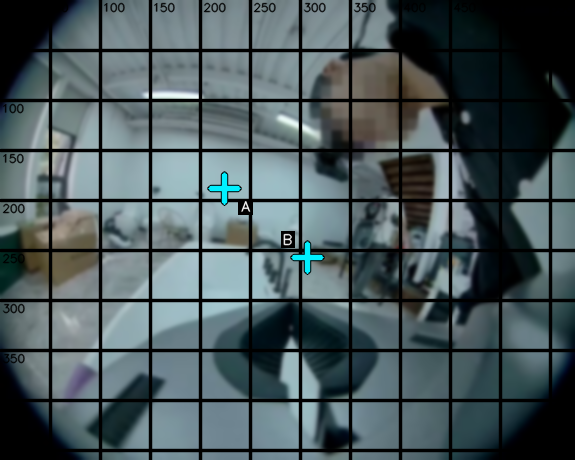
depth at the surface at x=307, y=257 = 3.4m
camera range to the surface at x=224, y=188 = 2.9m
